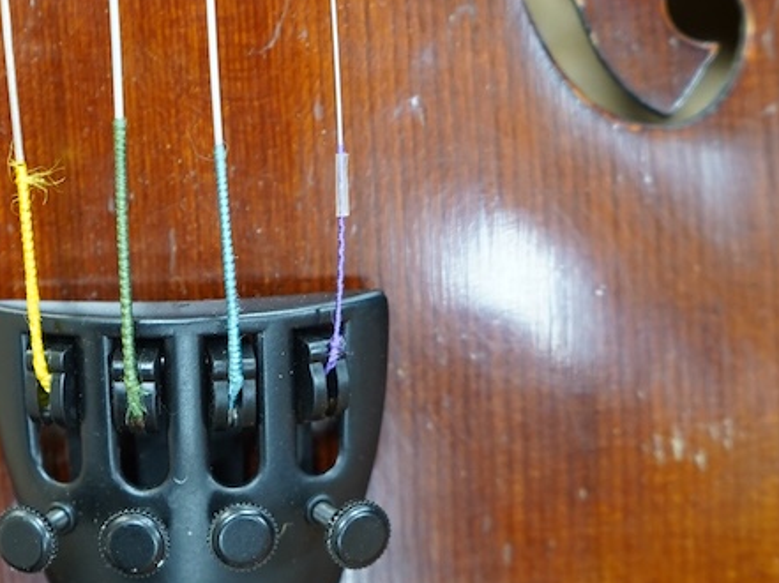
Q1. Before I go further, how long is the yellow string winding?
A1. 0.025 m

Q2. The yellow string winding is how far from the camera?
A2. 0.277 m

